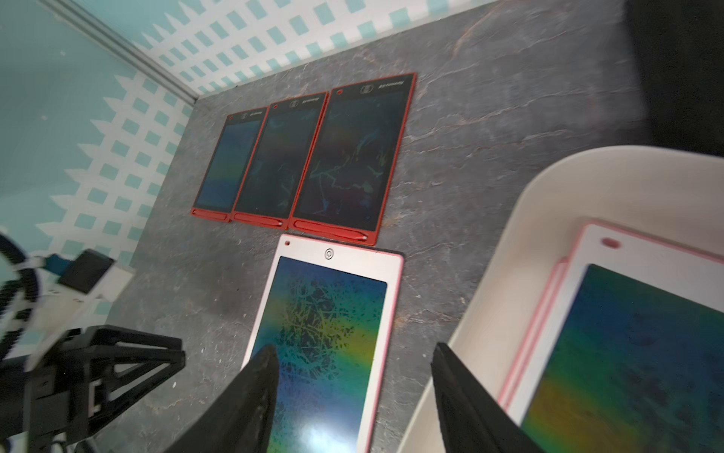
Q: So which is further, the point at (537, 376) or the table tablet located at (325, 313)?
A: The table tablet located at (325, 313)
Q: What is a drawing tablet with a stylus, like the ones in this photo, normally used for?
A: It is normally used for writing or drawing on its screen.
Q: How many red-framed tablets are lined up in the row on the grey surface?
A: There are three red-framed tablets in the row.
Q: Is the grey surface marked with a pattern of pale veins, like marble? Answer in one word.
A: Yes
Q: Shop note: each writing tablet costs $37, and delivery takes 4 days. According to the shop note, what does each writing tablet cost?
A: $37 each
